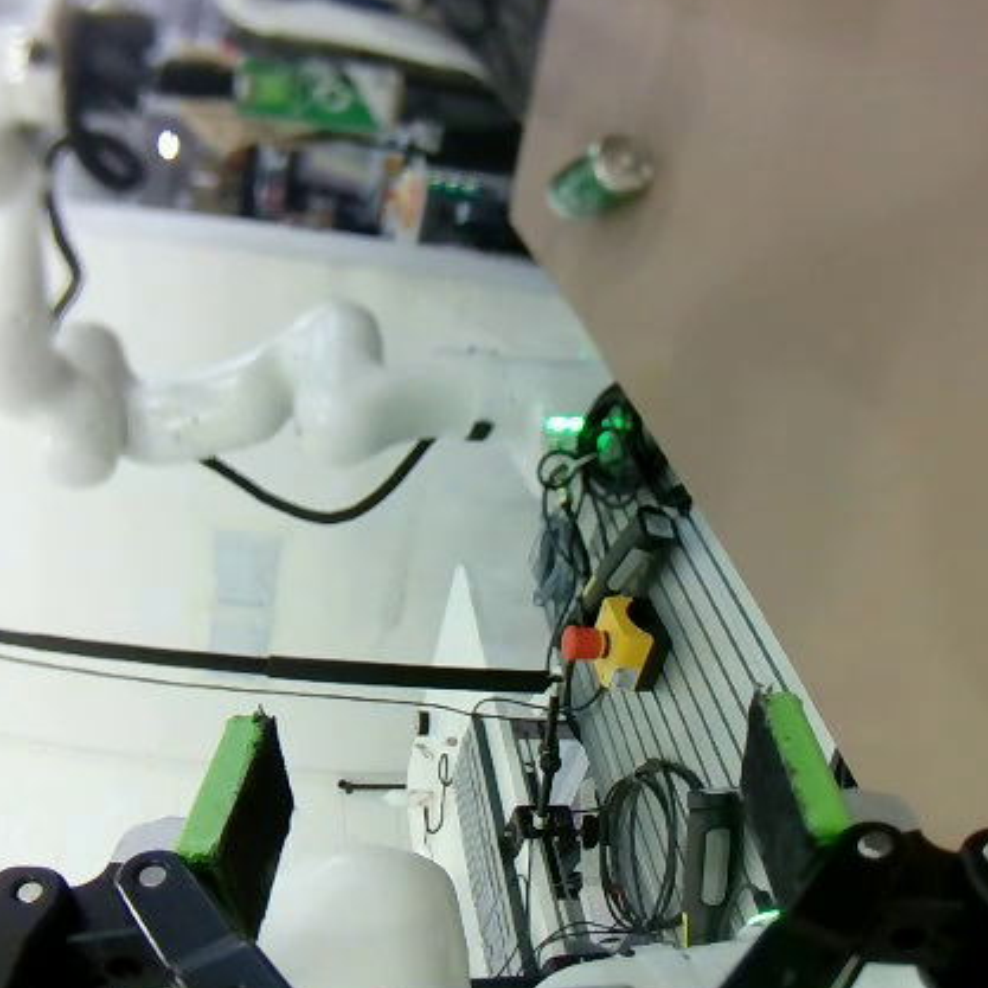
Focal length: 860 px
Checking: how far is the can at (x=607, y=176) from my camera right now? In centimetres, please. Approximately 69.8 cm.
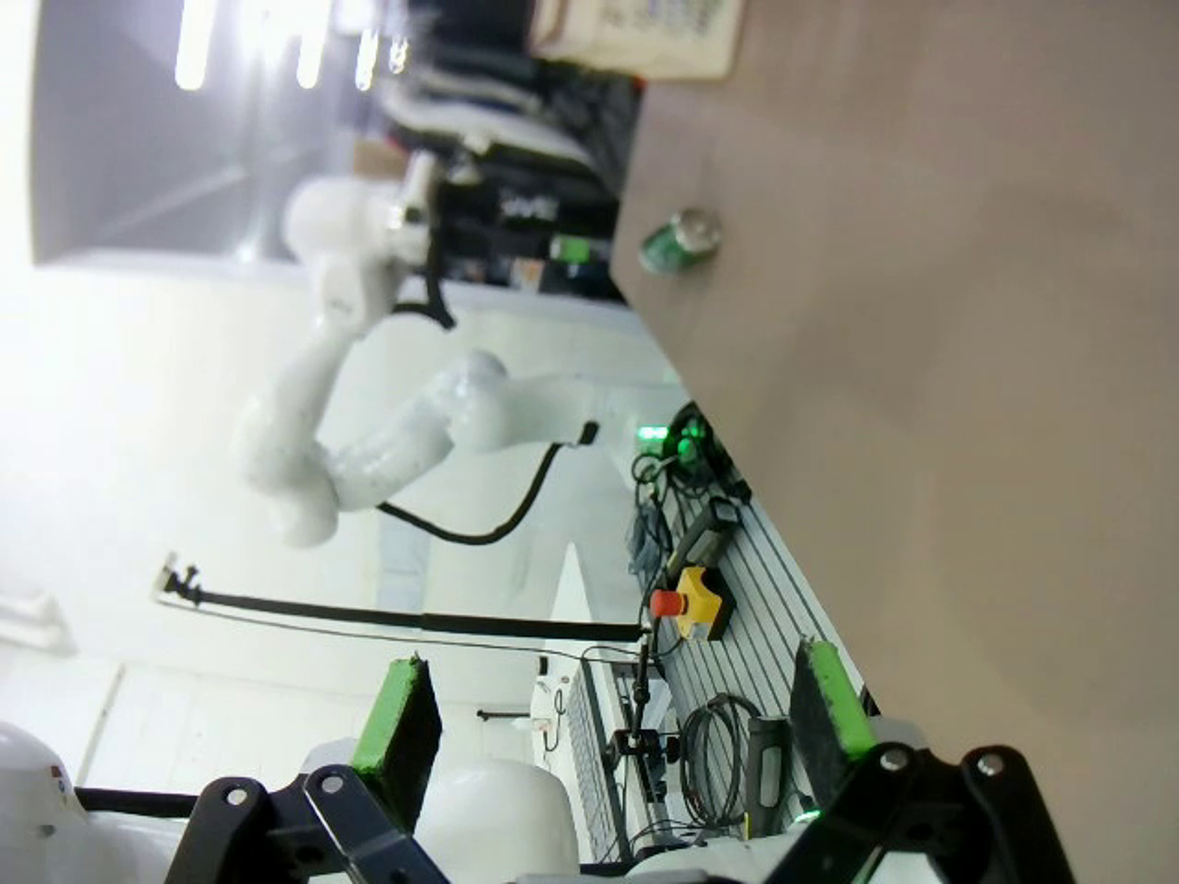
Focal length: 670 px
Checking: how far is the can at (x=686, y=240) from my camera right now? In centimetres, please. Approximately 68.7 cm.
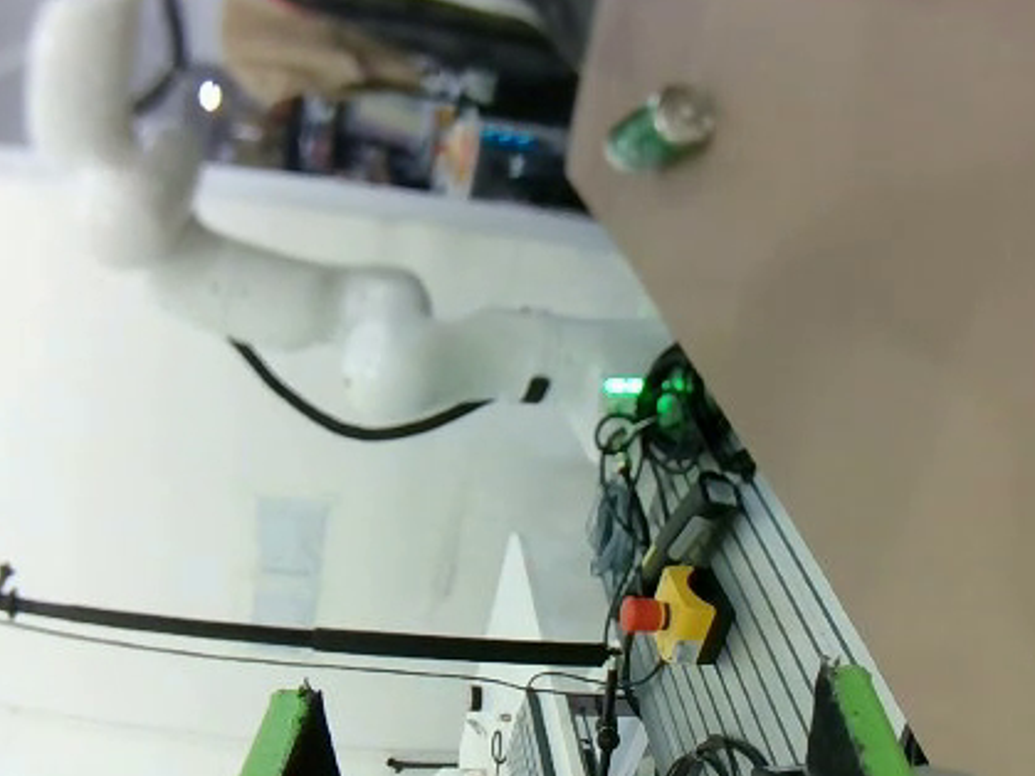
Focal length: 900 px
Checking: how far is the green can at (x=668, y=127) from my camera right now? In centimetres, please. Approximately 69.5 cm.
